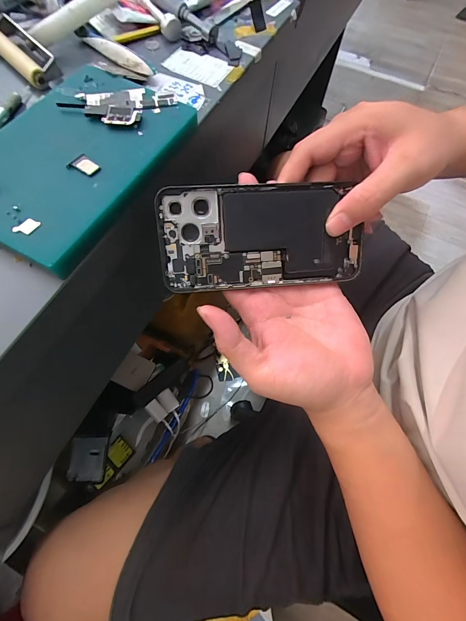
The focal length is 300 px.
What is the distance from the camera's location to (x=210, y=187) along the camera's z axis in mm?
214

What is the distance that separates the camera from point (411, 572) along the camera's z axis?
0.716 ft

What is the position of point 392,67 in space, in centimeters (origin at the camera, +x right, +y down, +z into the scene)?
(82.6, -125.6, 153.2)

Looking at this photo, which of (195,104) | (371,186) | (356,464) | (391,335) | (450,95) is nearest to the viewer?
(371,186)

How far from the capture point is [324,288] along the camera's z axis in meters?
0.248

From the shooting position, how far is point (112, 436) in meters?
0.591

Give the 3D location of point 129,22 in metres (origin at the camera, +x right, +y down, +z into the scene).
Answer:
(-0.099, -0.275, 0.283)

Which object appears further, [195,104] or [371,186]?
[195,104]

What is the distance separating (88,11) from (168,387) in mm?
550

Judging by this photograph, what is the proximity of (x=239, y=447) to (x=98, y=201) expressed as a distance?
0.997 ft

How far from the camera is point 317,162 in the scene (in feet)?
0.744

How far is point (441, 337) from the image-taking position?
0.860ft

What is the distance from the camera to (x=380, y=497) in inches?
8.94

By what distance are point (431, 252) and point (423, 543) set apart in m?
1.160

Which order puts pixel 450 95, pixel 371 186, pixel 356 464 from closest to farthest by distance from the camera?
pixel 371 186
pixel 356 464
pixel 450 95

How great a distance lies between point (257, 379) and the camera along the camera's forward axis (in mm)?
210

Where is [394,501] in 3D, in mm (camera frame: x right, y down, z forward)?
(123, 145, 225)

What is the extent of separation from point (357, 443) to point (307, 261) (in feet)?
0.481

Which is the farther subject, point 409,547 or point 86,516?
point 86,516

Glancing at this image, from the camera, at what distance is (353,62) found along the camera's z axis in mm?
1535

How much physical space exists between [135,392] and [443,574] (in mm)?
530

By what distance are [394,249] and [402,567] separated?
1.308 feet

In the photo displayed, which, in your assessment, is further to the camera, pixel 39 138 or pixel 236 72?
pixel 236 72
